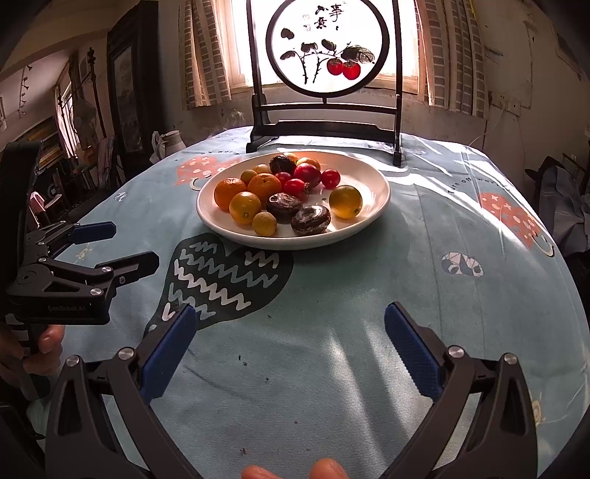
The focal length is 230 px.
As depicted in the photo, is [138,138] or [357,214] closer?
[357,214]

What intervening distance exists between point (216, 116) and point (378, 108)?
1.163 meters

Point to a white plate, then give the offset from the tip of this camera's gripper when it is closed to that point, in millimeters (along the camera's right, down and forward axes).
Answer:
(368,176), offset (113, -132, 189)

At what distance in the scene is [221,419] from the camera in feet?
0.368

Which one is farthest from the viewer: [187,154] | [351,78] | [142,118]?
[142,118]

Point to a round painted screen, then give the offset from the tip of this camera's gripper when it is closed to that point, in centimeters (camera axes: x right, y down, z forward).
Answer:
[326, 46], offset (7.5, -46.3, 23.2)

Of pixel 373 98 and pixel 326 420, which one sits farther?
pixel 373 98

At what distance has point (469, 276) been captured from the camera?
0.171 metres

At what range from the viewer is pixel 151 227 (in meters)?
0.299

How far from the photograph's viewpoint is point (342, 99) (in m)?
0.946

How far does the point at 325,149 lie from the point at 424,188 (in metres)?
0.247

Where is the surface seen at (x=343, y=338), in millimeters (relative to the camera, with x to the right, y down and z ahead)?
(38, 73, 154)

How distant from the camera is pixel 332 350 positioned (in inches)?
5.83

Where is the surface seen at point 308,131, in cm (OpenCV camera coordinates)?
(3.9, -26.7, 51.2)

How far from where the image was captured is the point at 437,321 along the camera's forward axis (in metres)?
0.148

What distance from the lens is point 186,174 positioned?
0.428 meters

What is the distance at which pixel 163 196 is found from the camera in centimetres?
36.8

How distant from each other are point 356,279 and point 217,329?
0.129 metres

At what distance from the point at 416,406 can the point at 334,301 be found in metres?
0.109
